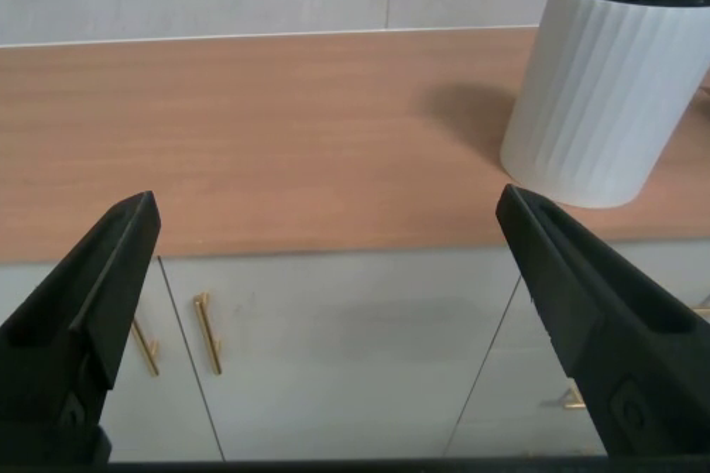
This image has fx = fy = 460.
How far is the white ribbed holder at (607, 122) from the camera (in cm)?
42.9
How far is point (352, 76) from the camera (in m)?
0.777
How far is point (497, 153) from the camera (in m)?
0.580
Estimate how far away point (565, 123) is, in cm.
44.9
